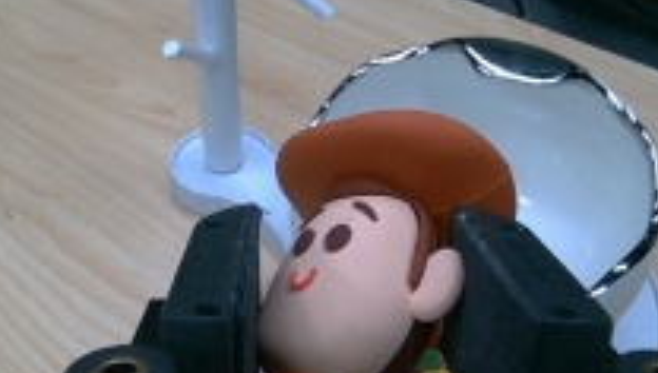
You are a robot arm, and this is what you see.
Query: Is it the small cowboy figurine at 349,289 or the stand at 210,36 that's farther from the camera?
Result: The stand
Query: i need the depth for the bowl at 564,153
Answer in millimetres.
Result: Approx. 290 millimetres
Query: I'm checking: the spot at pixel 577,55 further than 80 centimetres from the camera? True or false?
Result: False
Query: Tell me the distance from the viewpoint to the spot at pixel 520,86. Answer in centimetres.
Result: Approx. 28.1 centimetres
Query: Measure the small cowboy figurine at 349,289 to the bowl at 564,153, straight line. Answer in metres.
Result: Approx. 0.219 metres
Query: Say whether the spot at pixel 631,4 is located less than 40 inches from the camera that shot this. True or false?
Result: False
